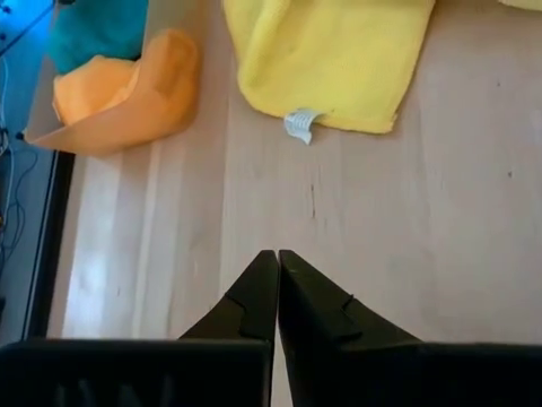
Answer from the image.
Say how far the surface at (x=175, y=102) is from the yellow towel seen at (x=332, y=58).
1) 30.0 inches
2) 9.3 inches
3) 5.2 inches
4) 16.8 inches
3)
Looking at this photo, what's the depth of the yellow towel seen at (x=332, y=58)?
1) 9.7 inches
2) 36.4 inches
3) 18.8 inches
1)
Estimate how far the surface at (x=461, y=71) lies from the surface at (x=2, y=223) in the physical scene.
1) 218.4 inches
2) 120.5 inches
2)
The surface at (x=175, y=102) and the surface at (x=2, y=223): which of them is farther from the lens?
1) the surface at (x=175, y=102)
2) the surface at (x=2, y=223)
2)
Am I right that the surface at (x=461, y=71) is closer to the camera than the surface at (x=220, y=158), or not?
1) No
2) Yes
2)
Say which is more distant from the camera: the surface at (x=364, y=83) or the surface at (x=104, y=132).
1) the surface at (x=104, y=132)
2) the surface at (x=364, y=83)
1)
